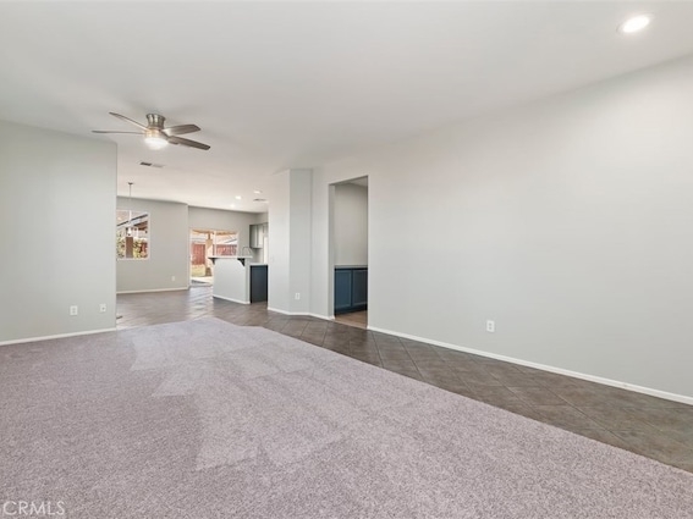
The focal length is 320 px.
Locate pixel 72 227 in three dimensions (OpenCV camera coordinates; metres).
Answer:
(-3.65, -0.42, 4.06)

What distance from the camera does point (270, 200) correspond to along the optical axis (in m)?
6.44

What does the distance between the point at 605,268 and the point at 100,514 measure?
3.84 metres

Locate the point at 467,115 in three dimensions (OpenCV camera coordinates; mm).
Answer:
(1349, -1622, 3663)

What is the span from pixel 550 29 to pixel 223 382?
3661 millimetres

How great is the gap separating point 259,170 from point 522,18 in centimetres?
466

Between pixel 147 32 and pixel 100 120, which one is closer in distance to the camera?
pixel 147 32

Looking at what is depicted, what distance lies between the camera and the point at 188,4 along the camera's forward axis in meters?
1.97

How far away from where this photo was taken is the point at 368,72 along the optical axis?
2.78 meters

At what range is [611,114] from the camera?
2916 mm

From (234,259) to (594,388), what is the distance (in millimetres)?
6889

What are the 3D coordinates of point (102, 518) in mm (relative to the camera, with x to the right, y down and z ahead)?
(-996, 1053, 1249)

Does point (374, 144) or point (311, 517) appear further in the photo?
point (374, 144)

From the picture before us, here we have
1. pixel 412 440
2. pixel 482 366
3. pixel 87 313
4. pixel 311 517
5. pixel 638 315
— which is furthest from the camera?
pixel 87 313

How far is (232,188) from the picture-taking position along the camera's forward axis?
7.56m

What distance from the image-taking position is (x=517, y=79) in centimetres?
293

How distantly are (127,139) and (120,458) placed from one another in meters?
4.18

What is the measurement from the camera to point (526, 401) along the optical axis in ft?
8.39

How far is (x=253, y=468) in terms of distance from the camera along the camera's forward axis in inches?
63.3

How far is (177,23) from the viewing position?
2129 mm

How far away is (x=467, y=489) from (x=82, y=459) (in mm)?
1958

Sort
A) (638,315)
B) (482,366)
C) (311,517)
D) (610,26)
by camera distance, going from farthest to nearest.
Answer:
1. (482,366)
2. (638,315)
3. (610,26)
4. (311,517)

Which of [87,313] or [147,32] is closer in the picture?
[147,32]
